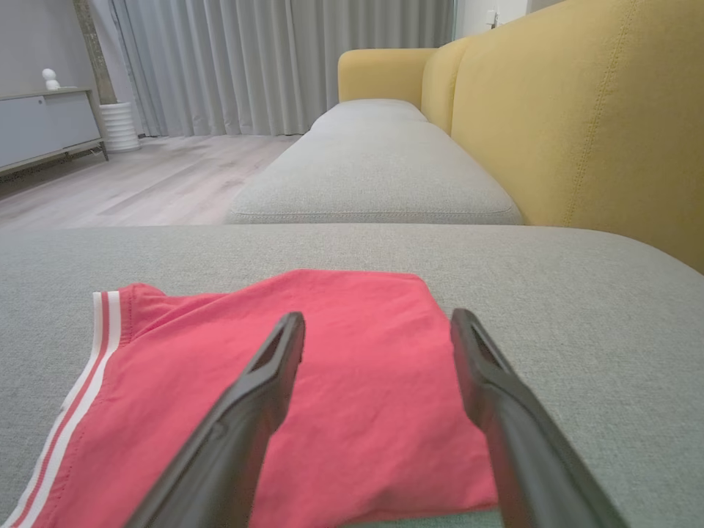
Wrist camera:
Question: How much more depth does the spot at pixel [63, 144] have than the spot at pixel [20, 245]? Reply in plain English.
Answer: Along the optical axis, the spot at pixel [63, 144] is offset behind the spot at pixel [20, 245] by 6.6 ft.

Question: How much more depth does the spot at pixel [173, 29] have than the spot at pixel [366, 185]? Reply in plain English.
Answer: Along the optical axis, the spot at pixel [173, 29] is offset behind the spot at pixel [366, 185] by 9.0 ft.

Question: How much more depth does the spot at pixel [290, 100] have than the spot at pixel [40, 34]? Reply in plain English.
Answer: Along the optical axis, the spot at pixel [290, 100] is offset behind the spot at pixel [40, 34] by 3.3 ft.

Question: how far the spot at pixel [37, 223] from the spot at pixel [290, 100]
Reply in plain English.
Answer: The spot at pixel [37, 223] and the spot at pixel [290, 100] are 8.3 ft apart.

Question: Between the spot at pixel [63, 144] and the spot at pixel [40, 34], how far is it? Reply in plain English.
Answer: The 3D distance between the spot at pixel [40, 34] and the spot at pixel [63, 144] comes to 2.9 ft.

